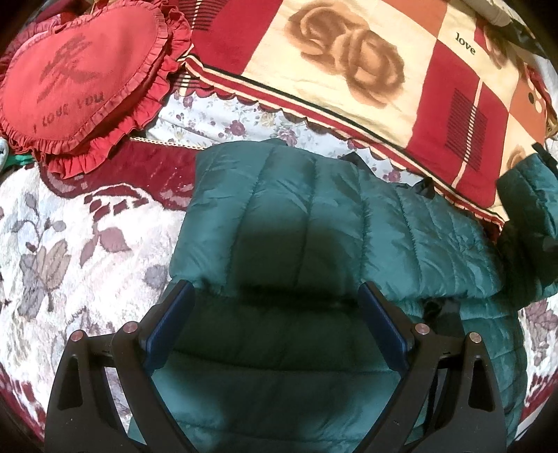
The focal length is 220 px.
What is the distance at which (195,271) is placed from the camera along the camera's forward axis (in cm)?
13.2

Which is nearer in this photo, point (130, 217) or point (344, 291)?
point (344, 291)

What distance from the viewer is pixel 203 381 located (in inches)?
3.75

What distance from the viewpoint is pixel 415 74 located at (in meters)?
0.226

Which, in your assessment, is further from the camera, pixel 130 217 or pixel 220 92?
pixel 220 92

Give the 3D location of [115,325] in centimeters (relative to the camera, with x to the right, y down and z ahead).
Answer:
(-12.5, 7.5, 12.1)

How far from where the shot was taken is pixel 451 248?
16.7cm

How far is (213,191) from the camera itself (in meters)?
0.165

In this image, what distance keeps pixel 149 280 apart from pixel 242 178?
116mm

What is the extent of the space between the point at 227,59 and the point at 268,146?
17.5cm

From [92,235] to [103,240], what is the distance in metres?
0.025

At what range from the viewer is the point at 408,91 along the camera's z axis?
24.0 cm

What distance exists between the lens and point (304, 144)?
0.964ft

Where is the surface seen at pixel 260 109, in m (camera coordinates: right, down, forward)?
(-0.022, -0.170, 0.272)

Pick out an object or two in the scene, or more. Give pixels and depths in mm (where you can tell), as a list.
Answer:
- green puffer jacket (314, 223): 157 mm
- bed (70, 251)

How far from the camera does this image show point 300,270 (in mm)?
136

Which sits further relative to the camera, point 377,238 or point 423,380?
point 377,238

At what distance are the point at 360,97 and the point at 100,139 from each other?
0.402 meters
